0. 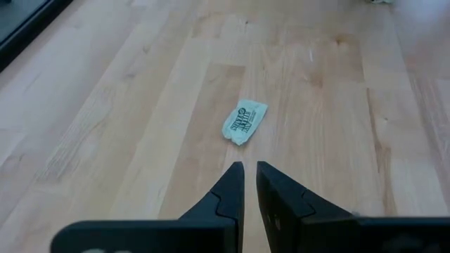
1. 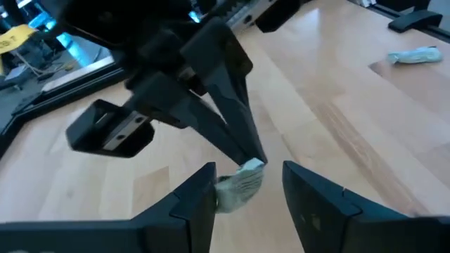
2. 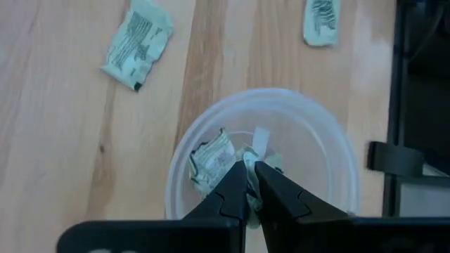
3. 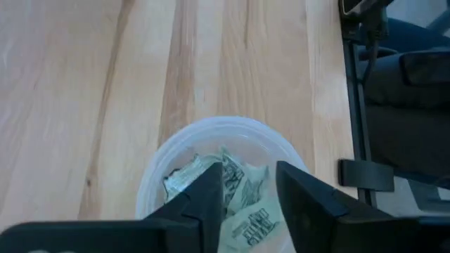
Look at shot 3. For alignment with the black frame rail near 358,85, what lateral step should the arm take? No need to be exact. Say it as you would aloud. five inches right
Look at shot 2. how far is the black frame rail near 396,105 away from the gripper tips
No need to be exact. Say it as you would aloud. seven inches
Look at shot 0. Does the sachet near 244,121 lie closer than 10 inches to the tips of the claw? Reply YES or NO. YES
